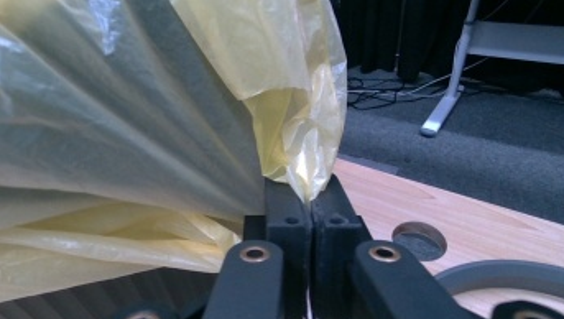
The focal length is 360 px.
> Is the bag seen at (298,135) less than 30cm away from where the picture was taken?
Yes
> Along the viewing direction, how far away is the surface at (311,137), in centimetres? Leave out the unit.
10.4
> Depth to the surface at (508,216), please. I need it in centimetres. Leave out the unit.
36.5
> Based on this photo, what's the distance between the surface at (206,17) and the bag seen at (298,135), in centimetres? Leave out the unit.
4.0
> Report the depth value at the surface at (311,198). I need it in centimetres. Leave out the unit.
9.3
> Pick the farther one: the surface at (556,155) or the surface at (110,87).
surface at (556,155)
> Quick one: depth of the surface at (206,17), in centimetres? Leave out the unit.
9.1
